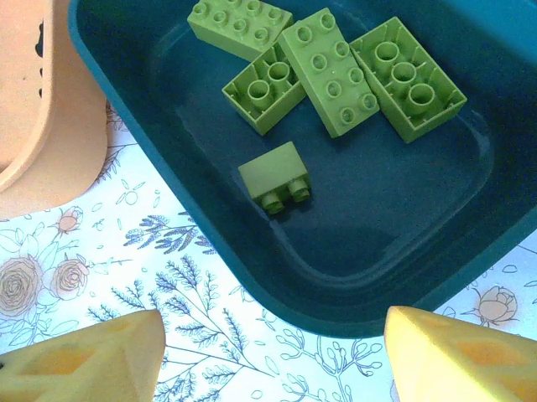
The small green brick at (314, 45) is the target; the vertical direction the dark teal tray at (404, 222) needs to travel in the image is up.
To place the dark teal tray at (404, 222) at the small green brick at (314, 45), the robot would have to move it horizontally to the left in the image.
